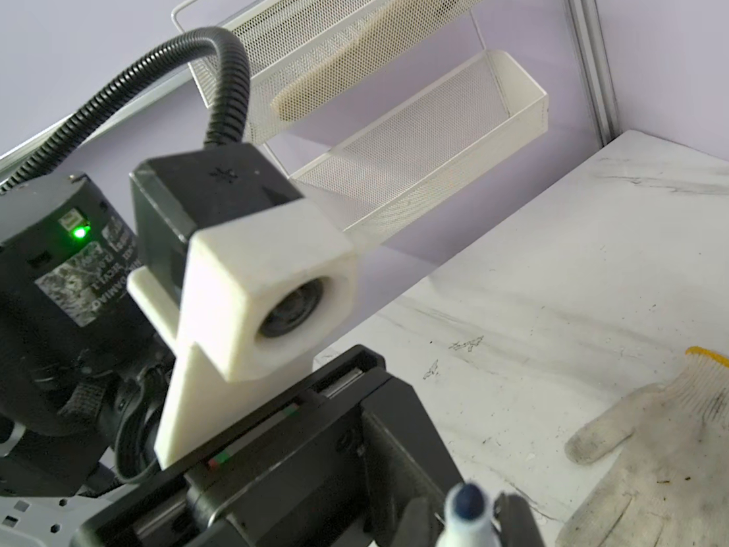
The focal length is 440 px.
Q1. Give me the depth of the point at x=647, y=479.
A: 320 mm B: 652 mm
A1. A

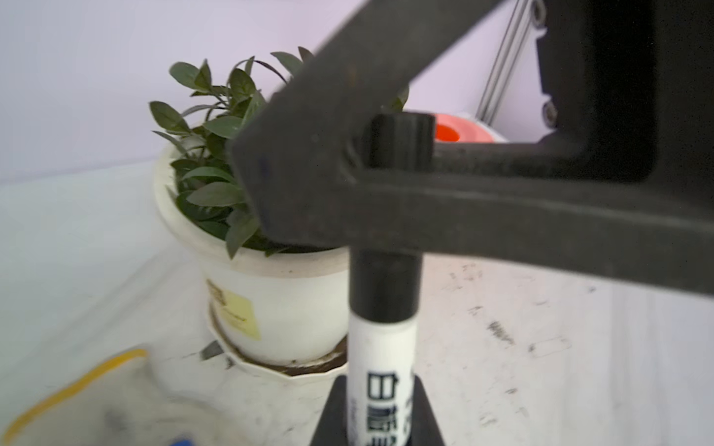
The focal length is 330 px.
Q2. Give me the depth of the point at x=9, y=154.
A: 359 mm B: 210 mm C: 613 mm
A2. A

